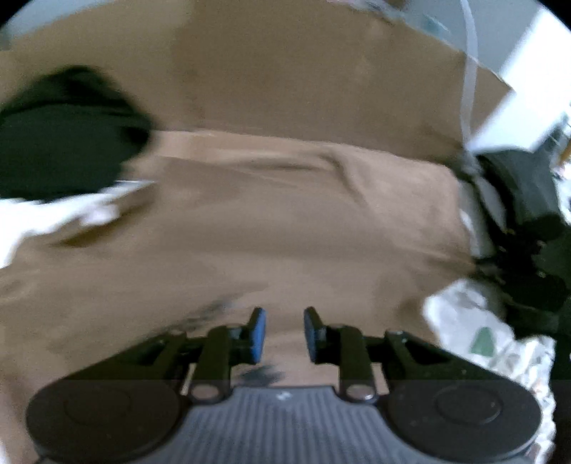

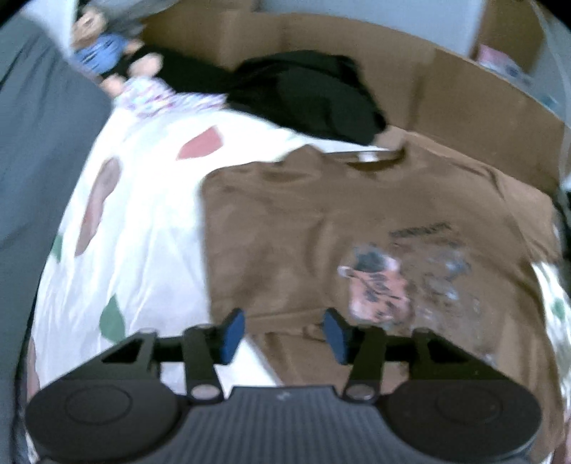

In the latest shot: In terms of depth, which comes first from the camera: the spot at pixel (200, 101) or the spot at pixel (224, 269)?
spot at pixel (224, 269)
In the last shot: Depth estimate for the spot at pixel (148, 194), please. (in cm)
34.6
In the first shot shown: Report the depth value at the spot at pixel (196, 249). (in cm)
23.6
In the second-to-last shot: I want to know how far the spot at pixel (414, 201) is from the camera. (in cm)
30.1
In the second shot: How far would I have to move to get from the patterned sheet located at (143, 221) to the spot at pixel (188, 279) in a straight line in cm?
11.3
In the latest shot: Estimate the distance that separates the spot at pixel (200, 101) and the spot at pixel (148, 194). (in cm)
25.5
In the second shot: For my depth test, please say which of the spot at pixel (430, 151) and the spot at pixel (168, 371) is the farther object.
spot at pixel (430, 151)
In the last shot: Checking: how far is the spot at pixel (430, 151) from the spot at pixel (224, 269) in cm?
48.6
